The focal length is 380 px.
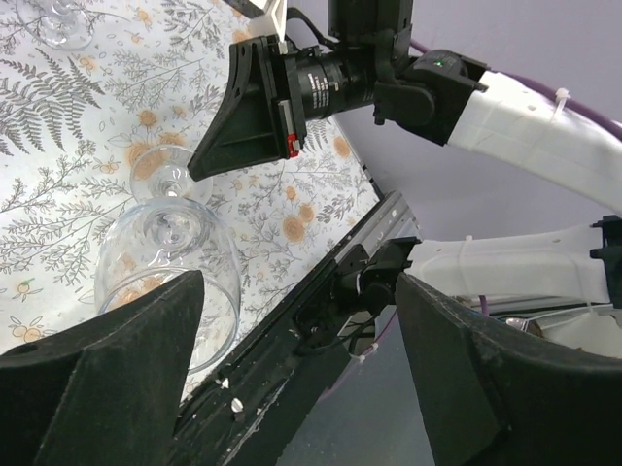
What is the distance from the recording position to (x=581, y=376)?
0.170 ft

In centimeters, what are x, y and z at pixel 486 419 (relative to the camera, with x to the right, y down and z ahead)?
(3.8, 3.8, 7.8)

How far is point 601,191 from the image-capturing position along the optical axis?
307 mm

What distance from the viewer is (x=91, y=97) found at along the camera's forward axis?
409 mm

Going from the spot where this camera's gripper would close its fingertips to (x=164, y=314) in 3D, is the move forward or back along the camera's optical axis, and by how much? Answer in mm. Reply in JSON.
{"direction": "back", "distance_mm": 40}

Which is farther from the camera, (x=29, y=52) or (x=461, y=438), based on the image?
(x=29, y=52)

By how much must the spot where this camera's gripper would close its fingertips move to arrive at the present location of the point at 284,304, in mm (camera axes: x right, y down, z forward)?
(-24, 73, 363)

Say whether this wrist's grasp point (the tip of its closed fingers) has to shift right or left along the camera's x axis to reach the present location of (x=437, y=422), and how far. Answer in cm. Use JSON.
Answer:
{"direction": "right", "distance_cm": 3.9}

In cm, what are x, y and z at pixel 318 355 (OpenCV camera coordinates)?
(2.1, 16.5, 52.7)

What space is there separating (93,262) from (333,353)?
338mm

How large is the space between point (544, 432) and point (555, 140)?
1.020ft

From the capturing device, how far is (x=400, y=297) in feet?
0.478

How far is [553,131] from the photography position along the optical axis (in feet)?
0.983

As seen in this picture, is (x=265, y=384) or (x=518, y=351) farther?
(x=265, y=384)

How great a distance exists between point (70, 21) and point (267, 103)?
27.0 cm

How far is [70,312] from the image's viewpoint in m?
0.345

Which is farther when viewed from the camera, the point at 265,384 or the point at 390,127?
the point at 390,127

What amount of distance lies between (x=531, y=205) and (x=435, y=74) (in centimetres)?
44.8

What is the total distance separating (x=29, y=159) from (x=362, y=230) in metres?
0.483

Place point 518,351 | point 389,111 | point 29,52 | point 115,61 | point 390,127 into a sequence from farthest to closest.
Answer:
point 390,127
point 115,61
point 29,52
point 389,111
point 518,351

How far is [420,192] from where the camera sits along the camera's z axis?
2.467 feet

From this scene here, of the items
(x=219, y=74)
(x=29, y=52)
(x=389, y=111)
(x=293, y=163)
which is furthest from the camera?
(x=293, y=163)

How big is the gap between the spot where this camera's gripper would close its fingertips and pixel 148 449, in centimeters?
7.4

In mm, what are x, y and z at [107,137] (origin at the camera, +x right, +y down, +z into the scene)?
(-212, -107, 409)

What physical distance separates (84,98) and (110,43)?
0.087 meters

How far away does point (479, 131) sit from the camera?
320 mm

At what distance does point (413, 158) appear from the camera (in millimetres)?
717
